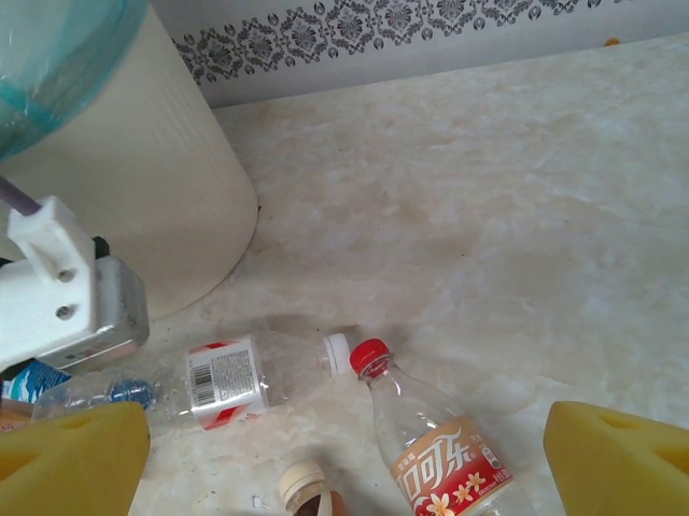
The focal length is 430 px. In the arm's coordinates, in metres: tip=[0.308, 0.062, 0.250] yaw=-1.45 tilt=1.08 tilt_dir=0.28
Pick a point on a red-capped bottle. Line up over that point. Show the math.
Red-capped bottle: pixel (431, 453)
Spot straight below the gripper: (435, 500)
Offset right in the image ≈ 0.000 m
Offset up in the image ≈ 0.025 m
Image right, in the arm's axes = (cos(yaw), sin(yaw)) = (cos(-1.45), sin(-1.45)) = (0.121, -0.993)
Image up, in the arm's axes = (-sin(yaw), cos(yaw)) = (0.993, 0.121)
Move = offset right * image right + offset up * image up = 0.000 * (0.121, -0.993) + 0.025 * (0.993, 0.121) = (0.025, 0.003) m
Target = tip + move = (0.308, 0.062) + (0.025, 0.003) = (0.333, 0.065) m
Length of the move = sqrt(0.025^2 + 0.003^2) = 0.025 m
Lined up already (within 0.02 m)? 0.025 >= 0.02, so no
